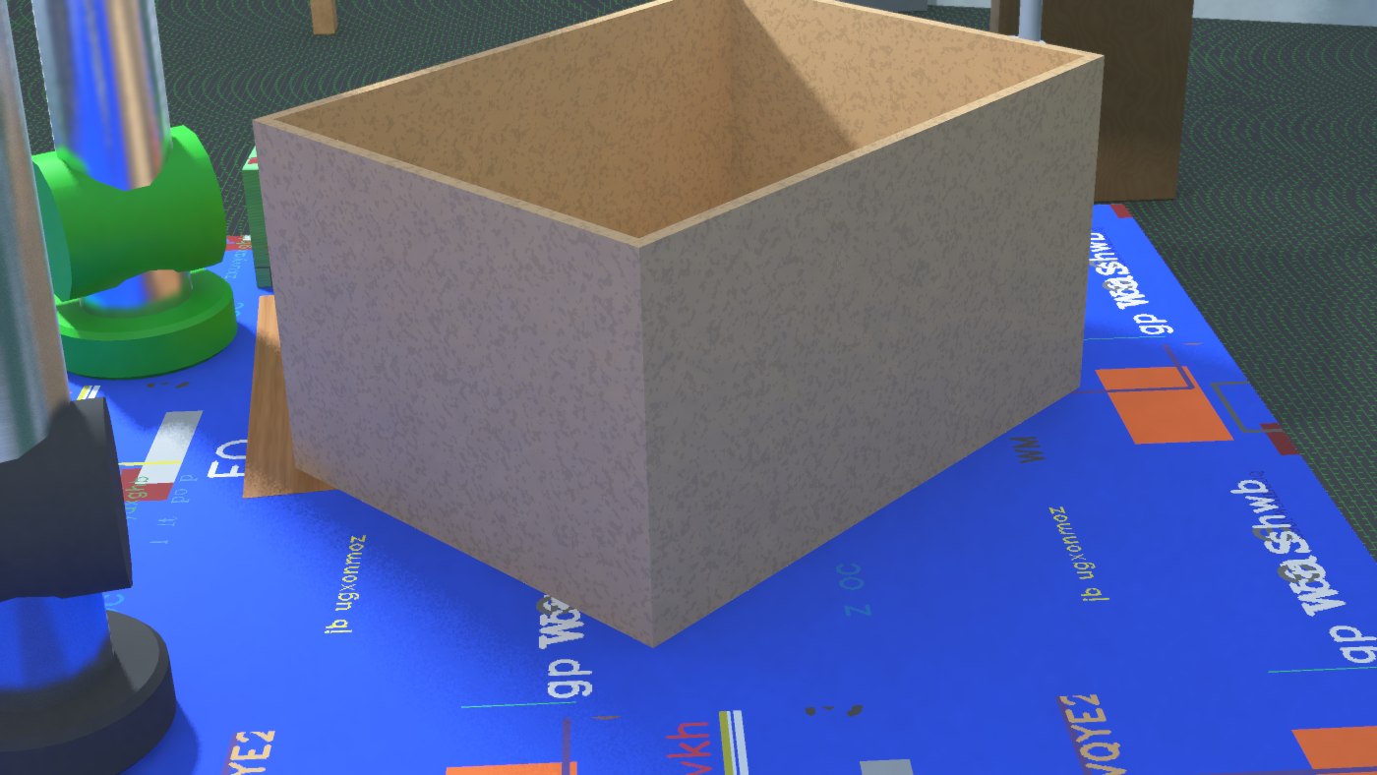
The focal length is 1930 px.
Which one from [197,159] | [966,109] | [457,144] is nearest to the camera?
[966,109]

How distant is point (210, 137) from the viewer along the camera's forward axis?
3.683 metres

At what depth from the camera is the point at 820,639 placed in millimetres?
993

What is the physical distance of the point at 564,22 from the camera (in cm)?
437.1

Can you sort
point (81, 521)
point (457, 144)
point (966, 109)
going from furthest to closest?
point (457, 144) → point (966, 109) → point (81, 521)

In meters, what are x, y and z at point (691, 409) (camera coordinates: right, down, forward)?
(0.002, 0.011, 0.957)

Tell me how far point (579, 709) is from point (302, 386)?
0.305 metres

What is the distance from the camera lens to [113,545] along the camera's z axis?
85.7 centimetres

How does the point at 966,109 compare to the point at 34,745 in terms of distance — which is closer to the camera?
the point at 34,745

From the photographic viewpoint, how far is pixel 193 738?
929 millimetres

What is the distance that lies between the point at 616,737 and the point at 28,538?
284mm

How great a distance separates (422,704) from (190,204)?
18.67 inches

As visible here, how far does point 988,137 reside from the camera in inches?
42.78

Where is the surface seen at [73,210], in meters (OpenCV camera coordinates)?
(-0.394, -0.113, 1.240)

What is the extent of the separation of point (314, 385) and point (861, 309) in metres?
0.325

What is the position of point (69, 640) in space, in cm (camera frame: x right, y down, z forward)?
(-28.4, 11.6, 88.8)

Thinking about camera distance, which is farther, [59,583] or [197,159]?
[197,159]

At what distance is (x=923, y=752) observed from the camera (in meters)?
0.906

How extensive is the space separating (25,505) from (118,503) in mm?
51

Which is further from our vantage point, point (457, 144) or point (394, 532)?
point (457, 144)

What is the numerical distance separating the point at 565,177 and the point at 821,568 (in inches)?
13.78

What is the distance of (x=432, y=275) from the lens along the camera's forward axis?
39.82 inches

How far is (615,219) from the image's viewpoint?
1312 mm
